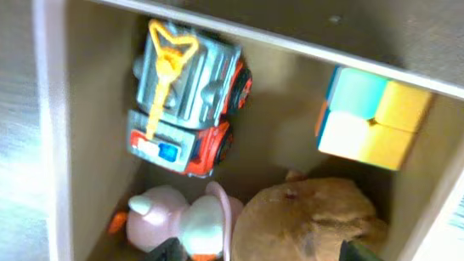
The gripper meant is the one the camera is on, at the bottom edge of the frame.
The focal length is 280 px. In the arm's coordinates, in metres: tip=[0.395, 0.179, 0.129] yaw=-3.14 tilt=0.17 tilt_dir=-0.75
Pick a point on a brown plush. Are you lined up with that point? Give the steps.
Brown plush: at (303, 215)
Where the gripper would land: (286, 145)
Offset right in the image ≈ 0.014 m
Offset up in the image ≈ -0.020 m
Image right, in the arm's axes = (cos(yaw), sin(yaw)) = (cos(-3.14), sin(-3.14)) = (-1.000, -0.002)
Image up, in the arm's axes = (-sin(yaw), cos(yaw)) = (0.002, -1.000)
Move = offset right * image right + offset up * image up = 0.014 * (-1.000, -0.002) + (-0.020) * (0.002, -1.000) = (-0.014, 0.020) m
Goal = tip + move = (0.395, 0.179) + (-0.014, 0.020) = (0.381, 0.199) m
Distance to move = sqrt((-0.014)^2 + 0.020^2) = 0.024 m
Lined up (within 0.02 m)? 0.024 >= 0.02, so no
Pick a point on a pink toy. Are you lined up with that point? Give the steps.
Pink toy: at (163, 218)
Where the gripper would land: (286, 145)
Offset right in the image ≈ -0.086 m
Offset up in the image ≈ -0.046 m
Image right, in the arm's axes = (cos(yaw), sin(yaw)) = (cos(-3.14), sin(-3.14)) = (-1.000, -0.002)
Image up, in the arm's axes = (-sin(yaw), cos(yaw)) = (0.002, -1.000)
Move = offset right * image right + offset up * image up = -0.086 * (-1.000, -0.002) + (-0.046) * (0.002, -1.000) = (0.086, 0.046) m
Goal = tip + move = (0.395, 0.179) + (0.086, 0.046) = (0.481, 0.225) m
Distance to move = sqrt(0.086^2 + 0.046^2) = 0.098 m
Lined up (within 0.02 m)? 0.098 >= 0.02, so no
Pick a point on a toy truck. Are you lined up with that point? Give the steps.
Toy truck: at (190, 69)
Where the gripper would land: (286, 145)
Offset right in the image ≈ -0.048 m
Offset up in the image ≈ 0.059 m
Image right, in the arm's axes = (cos(yaw), sin(yaw)) = (cos(-3.14), sin(-3.14)) = (-1.000, -0.002)
Image up, in the arm's axes = (-sin(yaw), cos(yaw)) = (0.002, -1.000)
Move = offset right * image right + offset up * image up = -0.048 * (-1.000, -0.002) + 0.059 * (0.002, -1.000) = (0.048, -0.059) m
Goal = tip + move = (0.395, 0.179) + (0.048, -0.059) = (0.443, 0.120) m
Distance to move = sqrt(0.048^2 + (-0.059)^2) = 0.076 m
Lined up (within 0.02 m)? 0.076 >= 0.02, so no
